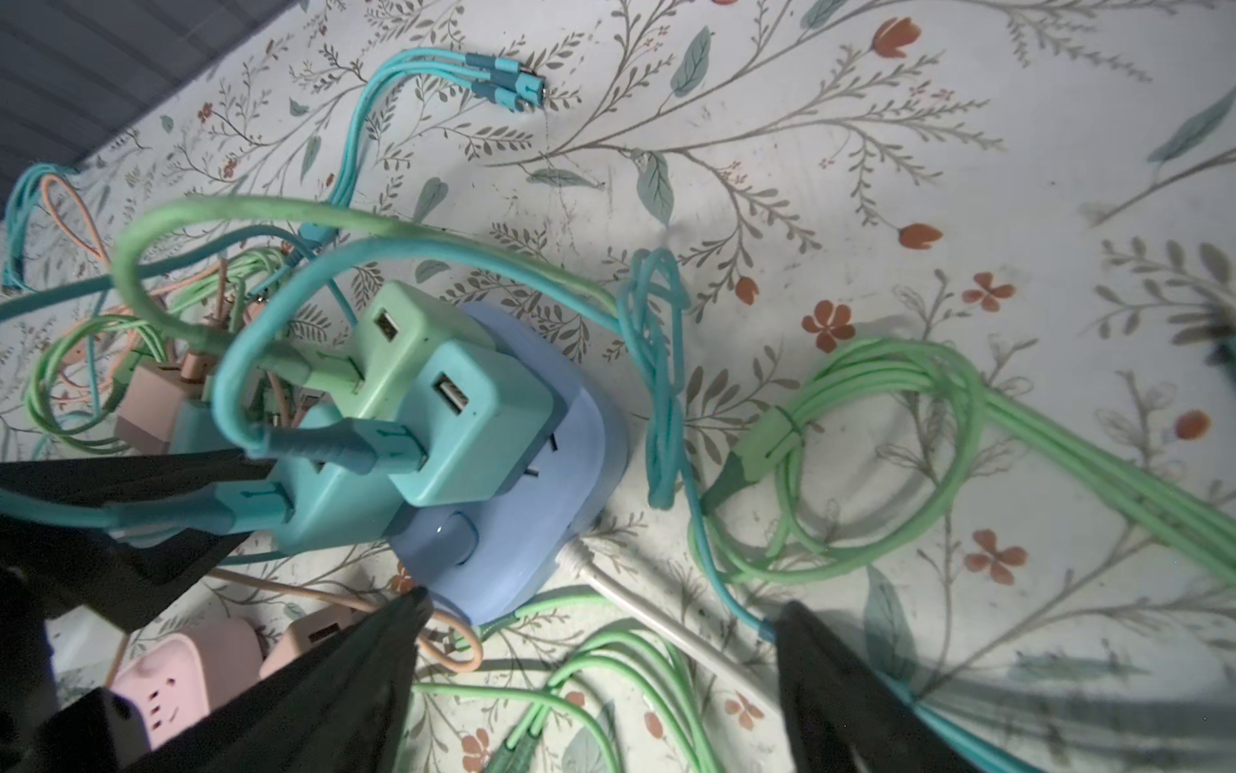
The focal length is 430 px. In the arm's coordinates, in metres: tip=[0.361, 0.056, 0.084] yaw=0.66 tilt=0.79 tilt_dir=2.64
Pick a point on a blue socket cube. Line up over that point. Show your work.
Blue socket cube: at (535, 535)
Spot straight below the gripper: (665, 567)
Gap right in the picture ≈ -0.039 m
Gap up in the picture ≈ 0.012 m
Picture right, in the arm's axes = (cos(yaw), sin(yaw)) = (cos(0.66), sin(0.66)) = (0.790, 0.613)
Picture up, in the arm's axes = (-sin(yaw), cos(yaw)) = (-0.613, 0.790)
Move = gap right × picture right + gap up × picture up = -0.039 × (0.790, 0.613) + 0.012 × (-0.613, 0.790) = (-0.038, -0.014) m
Goal = tip + move = (0.361, 0.056) + (-0.038, -0.014) = (0.323, 0.042) m
Distance to move = √((-0.038)² + (-0.014)²) = 0.040 m
Already lined up (within 0.02 m)? 0.040 ≥ 0.02, so no
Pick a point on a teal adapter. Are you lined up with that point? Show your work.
Teal adapter: at (481, 429)
Spot straight below the gripper: (665, 567)
Gap right in the picture ≈ -0.031 m
Gap up in the picture ≈ 0.042 m
Picture right, in the arm's axes = (cos(yaw), sin(yaw)) = (cos(0.66), sin(0.66)) = (0.790, 0.613)
Picture up, in the arm's axes = (-sin(yaw), cos(yaw)) = (-0.613, 0.790)
Move = gap right × picture right + gap up × picture up = -0.031 × (0.790, 0.613) + 0.042 × (-0.613, 0.790) = (-0.050, 0.014) m
Goal = tip + move = (0.361, 0.056) + (-0.050, 0.014) = (0.311, 0.070) m
Distance to move = √((-0.050)² + 0.014²) = 0.052 m
Lined up (within 0.02 m)? 0.052 ≥ 0.02, so no
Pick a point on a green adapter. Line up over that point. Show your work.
Green adapter: at (414, 348)
Spot straight below the gripper: (665, 567)
Gap right in the picture ≈ -0.053 m
Gap up in the picture ≈ 0.064 m
Picture right, in the arm's axes = (cos(yaw), sin(yaw)) = (cos(0.66), sin(0.66)) = (0.790, 0.613)
Picture up, in the arm's axes = (-sin(yaw), cos(yaw)) = (-0.613, 0.790)
Move = gap right × picture right + gap up × picture up = -0.053 × (0.790, 0.613) + 0.064 × (-0.613, 0.790) = (-0.081, 0.018) m
Goal = tip + move = (0.361, 0.056) + (-0.081, 0.018) = (0.280, 0.074) m
Distance to move = √((-0.081)² + 0.018²) = 0.083 m
Already lined up (within 0.02 m)? 0.083 ≥ 0.02, so no
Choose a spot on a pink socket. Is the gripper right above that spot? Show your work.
Pink socket: at (174, 675)
Spot straight below the gripper: (665, 567)
Gap right in the picture ≈ -0.236 m
Gap up in the picture ≈ -0.053 m
Picture right, in the arm's axes = (cos(yaw), sin(yaw)) = (cos(0.66), sin(0.66)) = (0.790, 0.613)
Picture up, in the arm's axes = (-sin(yaw), cos(yaw)) = (-0.613, 0.790)
Move = gap right × picture right + gap up × picture up = -0.236 × (0.790, 0.613) + (-0.053) × (-0.613, 0.790) = (-0.154, -0.187) m
Goal = tip + move = (0.361, 0.056) + (-0.154, -0.187) = (0.207, -0.131) m
Distance to move = √((-0.154)² + (-0.187)²) = 0.242 m
Lined up (within 0.02 m)? 0.242 ≥ 0.02, so no
